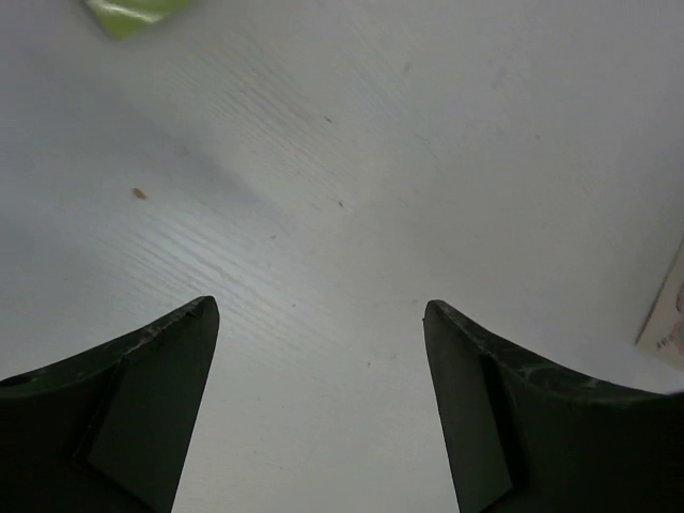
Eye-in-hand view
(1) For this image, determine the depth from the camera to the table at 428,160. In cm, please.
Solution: 25.4 cm or so.
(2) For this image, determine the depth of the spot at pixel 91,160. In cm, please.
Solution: 18.6 cm or so.
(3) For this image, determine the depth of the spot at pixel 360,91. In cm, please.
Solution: 22.2 cm or so.
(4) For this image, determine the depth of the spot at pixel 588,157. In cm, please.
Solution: 30.6 cm or so.
